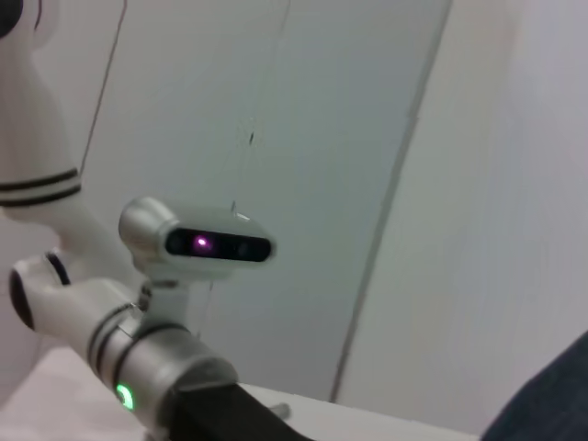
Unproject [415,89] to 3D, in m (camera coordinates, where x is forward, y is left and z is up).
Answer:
(1.255, -0.260, 0.299)

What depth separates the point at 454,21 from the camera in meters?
1.156

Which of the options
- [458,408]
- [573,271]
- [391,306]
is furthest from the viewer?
[391,306]

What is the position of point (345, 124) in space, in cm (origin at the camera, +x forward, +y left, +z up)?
(125.4, -10.3, 22.1)

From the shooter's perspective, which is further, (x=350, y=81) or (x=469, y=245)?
(x=350, y=81)

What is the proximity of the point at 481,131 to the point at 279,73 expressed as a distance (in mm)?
506

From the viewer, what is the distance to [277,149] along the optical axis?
1250 millimetres

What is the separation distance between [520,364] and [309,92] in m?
0.767

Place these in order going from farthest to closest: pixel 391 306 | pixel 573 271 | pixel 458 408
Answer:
pixel 391 306 → pixel 458 408 → pixel 573 271

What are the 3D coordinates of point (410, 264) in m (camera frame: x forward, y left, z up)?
(1.063, -0.211, -0.080)

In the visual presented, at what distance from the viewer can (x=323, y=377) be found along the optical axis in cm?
125.6

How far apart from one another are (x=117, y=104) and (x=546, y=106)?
0.885 metres

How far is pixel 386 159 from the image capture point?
1257mm

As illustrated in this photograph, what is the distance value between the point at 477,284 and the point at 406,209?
33.6 centimetres

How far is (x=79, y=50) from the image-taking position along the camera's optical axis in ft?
4.064

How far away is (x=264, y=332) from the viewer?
125.3 cm

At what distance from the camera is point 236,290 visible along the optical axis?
4.105 feet

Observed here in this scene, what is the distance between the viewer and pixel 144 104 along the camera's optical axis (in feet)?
4.080

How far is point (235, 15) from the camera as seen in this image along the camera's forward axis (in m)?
1.246

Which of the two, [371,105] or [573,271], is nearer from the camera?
[573,271]

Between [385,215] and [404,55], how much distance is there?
0.363 meters

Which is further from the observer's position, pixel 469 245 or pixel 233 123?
pixel 233 123

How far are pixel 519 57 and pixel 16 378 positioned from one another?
3.958 feet
